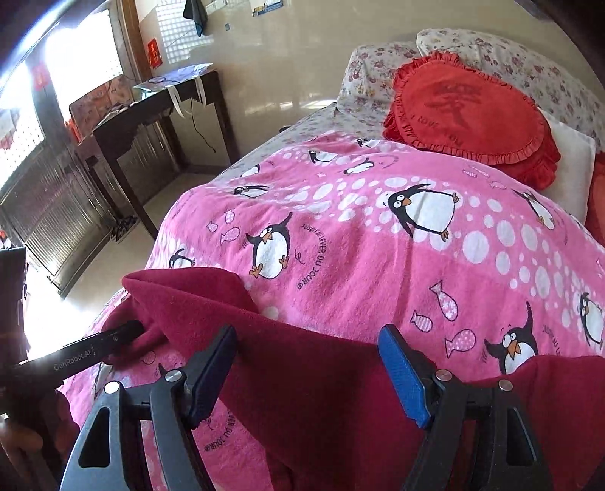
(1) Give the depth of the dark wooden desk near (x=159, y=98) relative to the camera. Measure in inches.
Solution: 31.3
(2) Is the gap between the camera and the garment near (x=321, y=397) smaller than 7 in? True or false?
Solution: True
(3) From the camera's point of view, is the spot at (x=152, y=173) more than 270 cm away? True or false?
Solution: False
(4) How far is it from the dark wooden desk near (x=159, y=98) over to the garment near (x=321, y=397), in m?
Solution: 1.402
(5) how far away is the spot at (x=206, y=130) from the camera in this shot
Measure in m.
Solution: 1.384
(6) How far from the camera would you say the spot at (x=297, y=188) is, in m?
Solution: 0.251
